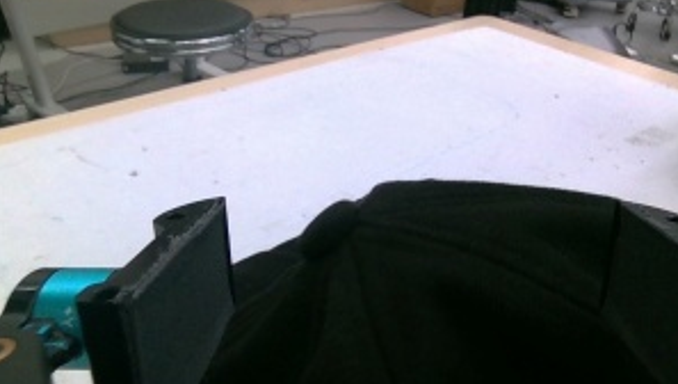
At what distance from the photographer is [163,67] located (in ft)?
7.09

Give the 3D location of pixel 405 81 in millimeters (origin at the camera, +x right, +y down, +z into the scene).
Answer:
(68, -112, 502)

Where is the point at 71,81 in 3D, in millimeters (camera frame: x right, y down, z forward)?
(-1066, -443, 2057)

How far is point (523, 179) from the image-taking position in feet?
1.17

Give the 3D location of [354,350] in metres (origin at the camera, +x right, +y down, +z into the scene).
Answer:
(0.003, 0.033, 0.103)

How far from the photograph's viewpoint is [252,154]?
376 mm

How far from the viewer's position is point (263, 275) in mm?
217

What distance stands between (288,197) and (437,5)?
2.98m

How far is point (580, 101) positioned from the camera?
0.48 meters

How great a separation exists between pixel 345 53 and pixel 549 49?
10.21 inches

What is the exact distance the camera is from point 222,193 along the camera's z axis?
335 mm

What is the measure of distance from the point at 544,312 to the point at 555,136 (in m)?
0.36

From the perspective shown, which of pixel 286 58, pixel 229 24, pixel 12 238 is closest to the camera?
pixel 12 238

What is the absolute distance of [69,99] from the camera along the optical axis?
1.93 metres

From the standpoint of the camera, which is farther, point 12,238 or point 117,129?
point 117,129

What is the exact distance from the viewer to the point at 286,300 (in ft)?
0.43

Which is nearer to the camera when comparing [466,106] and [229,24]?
[466,106]

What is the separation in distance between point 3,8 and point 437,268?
72.05 inches

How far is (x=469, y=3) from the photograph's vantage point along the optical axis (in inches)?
56.68

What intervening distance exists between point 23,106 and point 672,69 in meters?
2.99

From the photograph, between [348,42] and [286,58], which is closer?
[286,58]

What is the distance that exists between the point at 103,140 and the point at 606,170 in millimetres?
386

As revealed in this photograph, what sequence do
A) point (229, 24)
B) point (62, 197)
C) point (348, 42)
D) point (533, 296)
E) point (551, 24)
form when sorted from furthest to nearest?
point (551, 24)
point (348, 42)
point (229, 24)
point (62, 197)
point (533, 296)
